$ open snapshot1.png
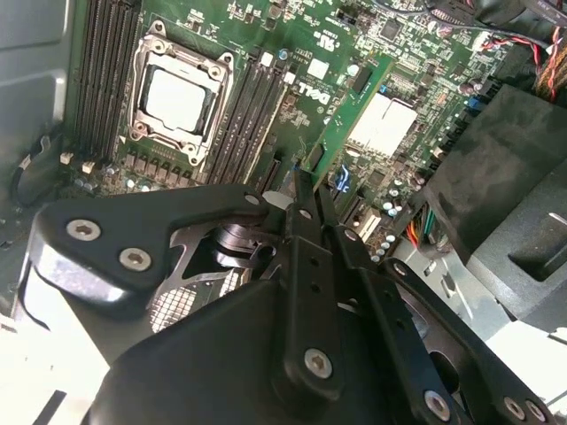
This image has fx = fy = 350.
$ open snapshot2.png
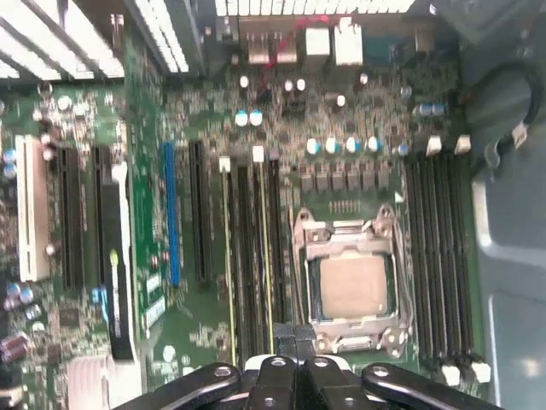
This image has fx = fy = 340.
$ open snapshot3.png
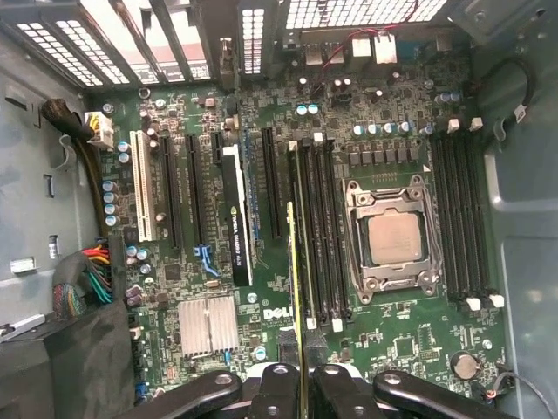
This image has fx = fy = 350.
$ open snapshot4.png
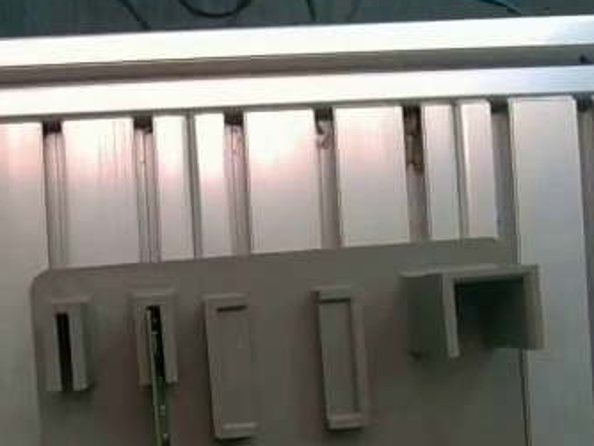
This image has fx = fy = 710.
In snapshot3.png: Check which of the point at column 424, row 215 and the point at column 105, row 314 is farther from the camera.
The point at column 424, row 215

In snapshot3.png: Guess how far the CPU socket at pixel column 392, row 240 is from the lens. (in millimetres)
Roughly 284 mm

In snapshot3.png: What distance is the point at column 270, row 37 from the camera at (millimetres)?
Roughly 224 mm

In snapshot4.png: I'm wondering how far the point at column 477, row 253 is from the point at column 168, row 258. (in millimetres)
Roughly 135 mm

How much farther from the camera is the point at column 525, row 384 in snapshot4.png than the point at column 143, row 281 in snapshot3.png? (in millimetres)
48 mm

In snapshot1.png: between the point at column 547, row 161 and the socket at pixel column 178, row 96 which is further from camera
The socket at pixel column 178, row 96

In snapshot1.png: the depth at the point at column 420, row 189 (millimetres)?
Roughly 300 mm

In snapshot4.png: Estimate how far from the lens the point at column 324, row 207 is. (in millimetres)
Roughly 320 mm

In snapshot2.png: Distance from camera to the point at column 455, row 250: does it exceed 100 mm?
Yes

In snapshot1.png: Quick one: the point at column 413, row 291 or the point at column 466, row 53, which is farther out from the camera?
The point at column 466, row 53

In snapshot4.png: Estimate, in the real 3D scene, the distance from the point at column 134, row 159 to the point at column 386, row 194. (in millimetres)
Roughly 112 mm

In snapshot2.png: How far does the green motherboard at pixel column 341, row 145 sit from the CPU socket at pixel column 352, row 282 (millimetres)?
Roughly 91 mm

